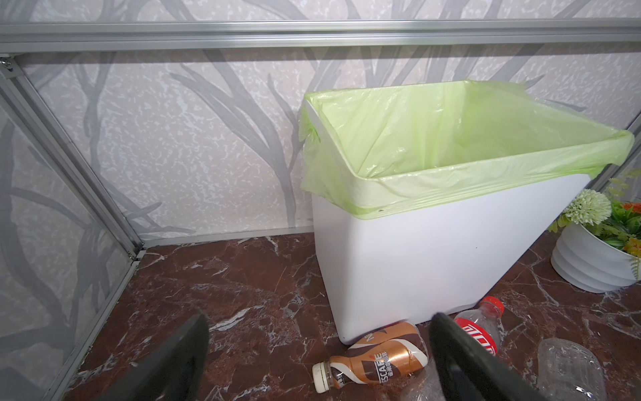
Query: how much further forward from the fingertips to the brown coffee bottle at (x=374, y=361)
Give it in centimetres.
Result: ~12.2 centimetres.
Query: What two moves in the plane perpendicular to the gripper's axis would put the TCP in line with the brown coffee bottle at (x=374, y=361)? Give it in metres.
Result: 0.079 metres right and 0.237 metres down.
